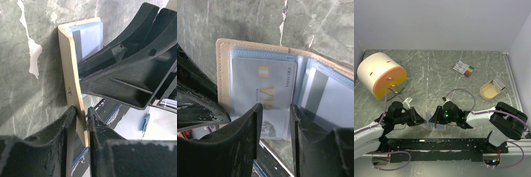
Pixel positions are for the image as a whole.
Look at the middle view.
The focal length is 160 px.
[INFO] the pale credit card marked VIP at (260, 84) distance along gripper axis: 1 cm
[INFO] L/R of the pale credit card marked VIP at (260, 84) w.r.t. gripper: Left
